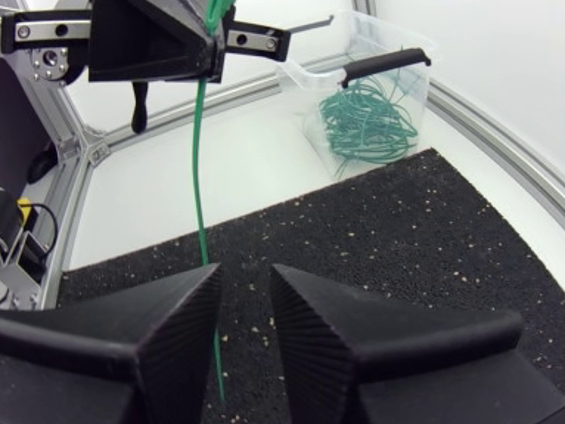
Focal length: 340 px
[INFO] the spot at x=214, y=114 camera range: 70 centimetres
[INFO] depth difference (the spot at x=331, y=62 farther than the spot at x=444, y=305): 40 centimetres
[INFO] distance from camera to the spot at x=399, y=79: 40 centimetres
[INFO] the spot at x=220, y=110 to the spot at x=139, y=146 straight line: 20 centimetres
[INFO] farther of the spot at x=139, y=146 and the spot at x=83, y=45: The spot at x=139, y=146
